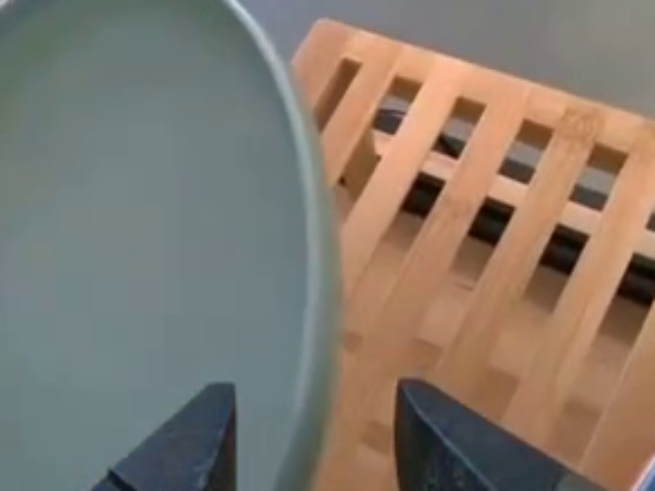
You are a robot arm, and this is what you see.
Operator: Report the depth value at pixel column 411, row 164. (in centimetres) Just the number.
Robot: 28.8
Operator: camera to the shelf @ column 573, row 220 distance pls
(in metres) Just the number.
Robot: 0.275
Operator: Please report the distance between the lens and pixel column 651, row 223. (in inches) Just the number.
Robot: 11.0
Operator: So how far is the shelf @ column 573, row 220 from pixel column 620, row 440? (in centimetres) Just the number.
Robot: 8.0
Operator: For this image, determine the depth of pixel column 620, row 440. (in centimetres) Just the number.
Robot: 23.9
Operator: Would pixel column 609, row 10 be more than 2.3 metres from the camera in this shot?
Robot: nope
